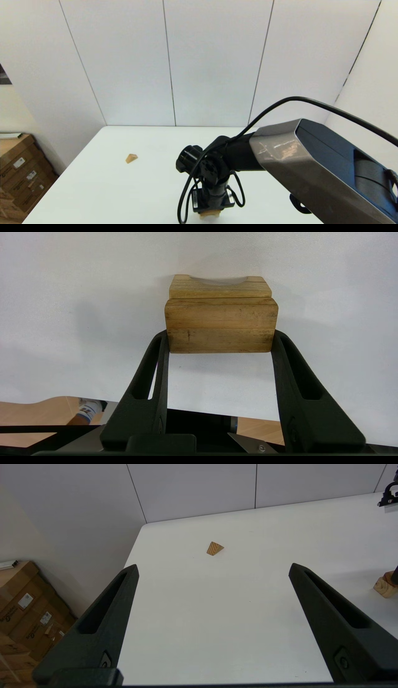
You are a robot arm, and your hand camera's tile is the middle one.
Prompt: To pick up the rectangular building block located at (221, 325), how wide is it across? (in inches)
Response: Close to 1.4 in.

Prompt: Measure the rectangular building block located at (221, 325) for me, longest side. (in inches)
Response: Around 2.6 in, longest side.

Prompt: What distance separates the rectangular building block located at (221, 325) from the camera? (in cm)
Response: I'd say 12.4 cm.

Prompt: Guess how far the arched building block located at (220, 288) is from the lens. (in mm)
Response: About 127 mm.

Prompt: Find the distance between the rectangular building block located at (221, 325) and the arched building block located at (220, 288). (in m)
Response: About 0.024 m, straight-line.

